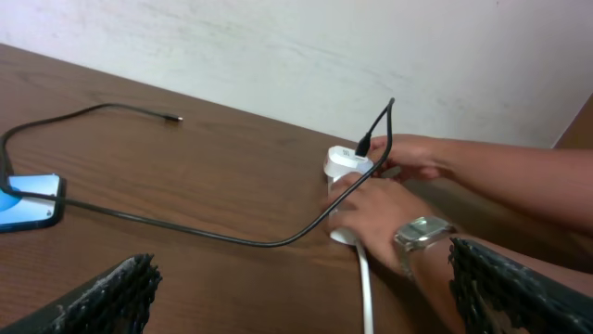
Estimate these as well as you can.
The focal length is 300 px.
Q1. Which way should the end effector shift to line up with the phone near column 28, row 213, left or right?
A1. Going by the photo, left.

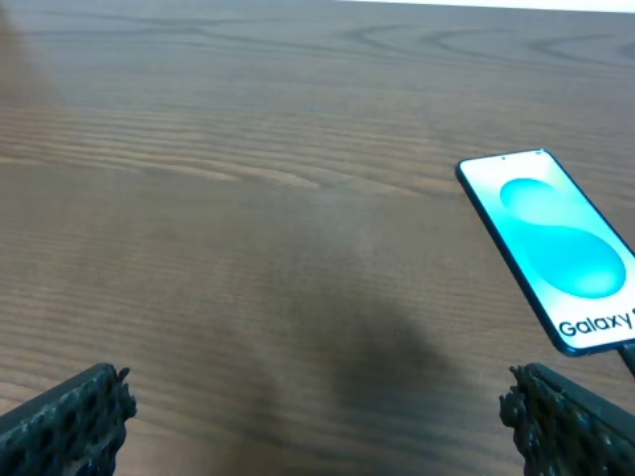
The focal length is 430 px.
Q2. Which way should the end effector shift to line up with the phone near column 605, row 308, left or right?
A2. Going by the photo, right.

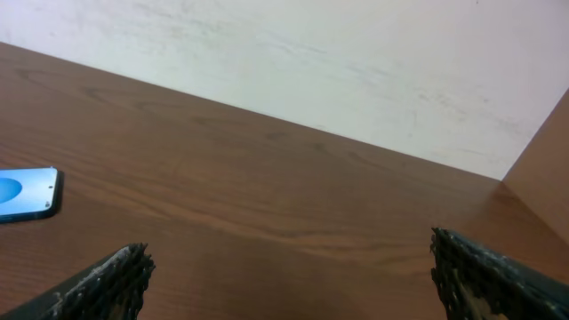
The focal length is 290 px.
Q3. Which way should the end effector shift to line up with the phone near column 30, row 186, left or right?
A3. Going by the photo, left.

